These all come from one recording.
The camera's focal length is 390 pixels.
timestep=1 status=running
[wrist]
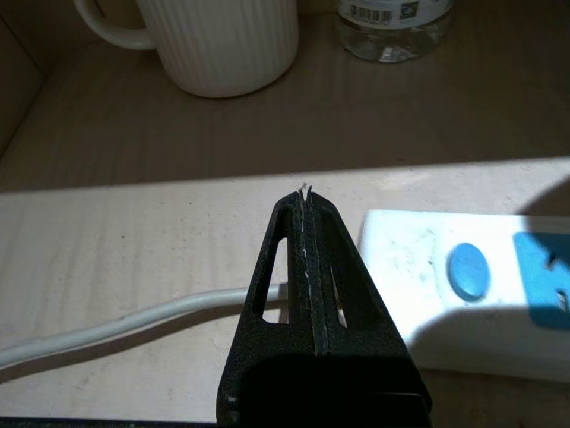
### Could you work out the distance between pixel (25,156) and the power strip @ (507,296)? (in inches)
Best guess: 10.5 inches.

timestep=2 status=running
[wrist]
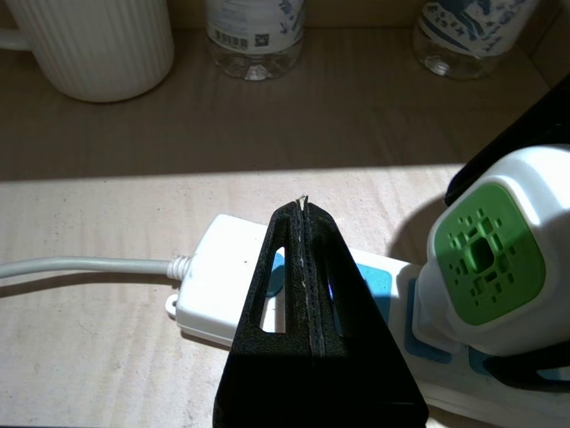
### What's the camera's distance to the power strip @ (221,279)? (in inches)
Somewhere near 6.3 inches.

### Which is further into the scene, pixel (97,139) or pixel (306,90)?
Pixel (306,90) is further away.

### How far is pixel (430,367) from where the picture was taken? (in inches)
5.7 inches or so.

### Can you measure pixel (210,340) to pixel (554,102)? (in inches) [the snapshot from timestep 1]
That's roughly 8.2 inches.

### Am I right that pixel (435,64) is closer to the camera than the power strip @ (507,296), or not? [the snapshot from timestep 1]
no

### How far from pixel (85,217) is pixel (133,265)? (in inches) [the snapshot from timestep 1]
Close to 1.8 inches.

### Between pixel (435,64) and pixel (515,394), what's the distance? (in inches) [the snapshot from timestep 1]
Best guess: 7.5 inches.

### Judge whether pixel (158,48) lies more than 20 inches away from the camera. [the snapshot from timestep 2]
no

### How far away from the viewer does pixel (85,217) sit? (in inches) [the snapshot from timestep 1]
Its depth is about 7.8 inches.

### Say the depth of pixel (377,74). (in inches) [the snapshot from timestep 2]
Depth: 11.4 inches.

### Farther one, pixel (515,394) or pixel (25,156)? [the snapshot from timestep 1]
Pixel (25,156) is the farther one.

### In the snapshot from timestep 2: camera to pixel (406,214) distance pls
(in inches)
Looks like 8.7 inches.

